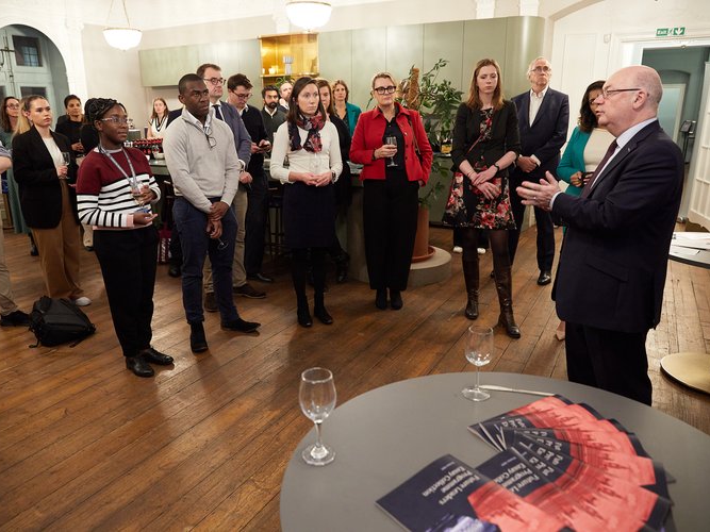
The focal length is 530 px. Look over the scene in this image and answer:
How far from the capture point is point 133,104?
31.5 ft

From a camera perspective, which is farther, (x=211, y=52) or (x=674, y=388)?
(x=211, y=52)

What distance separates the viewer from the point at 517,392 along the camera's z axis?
146 centimetres

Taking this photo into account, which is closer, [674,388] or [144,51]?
[674,388]

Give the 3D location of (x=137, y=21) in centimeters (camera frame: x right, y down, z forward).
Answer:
(-396, -446, 954)

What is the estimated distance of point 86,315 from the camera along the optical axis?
392 cm

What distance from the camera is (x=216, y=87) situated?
3676 mm

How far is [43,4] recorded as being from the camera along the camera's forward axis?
26.1 ft

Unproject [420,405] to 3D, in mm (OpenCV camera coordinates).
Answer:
(172, 367, 1393)

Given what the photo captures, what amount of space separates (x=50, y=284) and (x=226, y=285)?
1.59 meters

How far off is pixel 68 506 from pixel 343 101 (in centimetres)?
450

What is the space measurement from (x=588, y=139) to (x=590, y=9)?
4.49 m

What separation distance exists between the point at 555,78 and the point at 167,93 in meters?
6.71

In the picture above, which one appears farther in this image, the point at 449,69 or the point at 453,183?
the point at 449,69

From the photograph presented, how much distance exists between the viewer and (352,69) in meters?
7.52

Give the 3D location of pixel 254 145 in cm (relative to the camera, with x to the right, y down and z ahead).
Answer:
(-81, -97, 424)

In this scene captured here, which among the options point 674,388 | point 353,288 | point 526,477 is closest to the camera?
point 526,477

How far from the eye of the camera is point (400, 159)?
3.68 meters

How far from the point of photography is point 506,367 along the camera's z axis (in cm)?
316

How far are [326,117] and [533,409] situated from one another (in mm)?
2626

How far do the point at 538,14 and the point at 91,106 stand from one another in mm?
5871

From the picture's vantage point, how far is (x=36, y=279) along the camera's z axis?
4900mm

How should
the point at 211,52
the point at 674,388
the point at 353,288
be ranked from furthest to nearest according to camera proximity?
1. the point at 211,52
2. the point at 353,288
3. the point at 674,388
